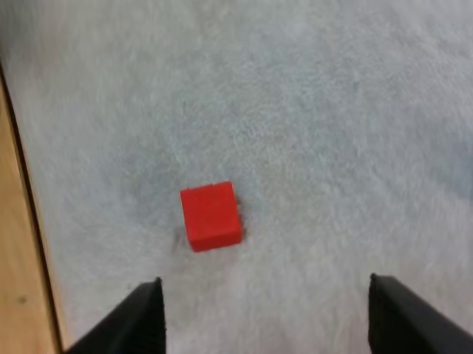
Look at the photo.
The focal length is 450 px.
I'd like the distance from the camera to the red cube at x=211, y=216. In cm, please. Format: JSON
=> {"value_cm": 32.9}
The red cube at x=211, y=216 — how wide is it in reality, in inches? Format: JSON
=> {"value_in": 1.6}
